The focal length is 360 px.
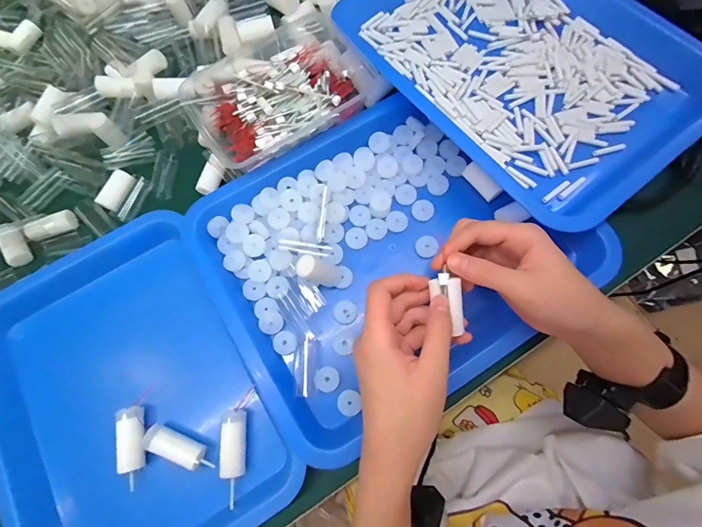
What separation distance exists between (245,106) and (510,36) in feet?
0.960

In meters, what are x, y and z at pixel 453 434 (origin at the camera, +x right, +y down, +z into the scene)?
(0.130, 0.219, 0.457)

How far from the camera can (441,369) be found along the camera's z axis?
0.776ft

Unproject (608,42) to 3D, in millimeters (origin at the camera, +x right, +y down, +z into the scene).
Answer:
(273, -234, 380)

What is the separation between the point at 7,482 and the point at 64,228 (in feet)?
0.732

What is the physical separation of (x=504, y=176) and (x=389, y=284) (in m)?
0.141

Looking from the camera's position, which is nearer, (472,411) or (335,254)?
(335,254)

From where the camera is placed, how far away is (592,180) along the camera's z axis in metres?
0.322

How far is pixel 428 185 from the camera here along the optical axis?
0.365 meters

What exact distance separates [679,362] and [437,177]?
10.25 inches

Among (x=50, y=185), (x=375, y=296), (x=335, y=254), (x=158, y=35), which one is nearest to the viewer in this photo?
(x=375, y=296)

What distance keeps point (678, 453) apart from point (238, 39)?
1.958 feet

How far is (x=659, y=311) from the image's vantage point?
1060 millimetres

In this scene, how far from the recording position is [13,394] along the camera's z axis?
0.313 meters

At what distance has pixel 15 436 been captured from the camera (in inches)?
11.90

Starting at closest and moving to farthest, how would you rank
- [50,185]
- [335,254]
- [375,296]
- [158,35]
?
1. [375,296]
2. [335,254]
3. [50,185]
4. [158,35]

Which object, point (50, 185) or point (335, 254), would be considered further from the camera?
point (50, 185)

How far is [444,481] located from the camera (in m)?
0.423

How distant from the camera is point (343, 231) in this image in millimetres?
352

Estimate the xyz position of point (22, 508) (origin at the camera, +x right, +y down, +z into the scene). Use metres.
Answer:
(-0.257, 0.192, 0.280)

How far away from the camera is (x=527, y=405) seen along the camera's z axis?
0.449 meters

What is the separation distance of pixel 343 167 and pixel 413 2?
214 millimetres

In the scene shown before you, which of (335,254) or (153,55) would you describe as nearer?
(335,254)
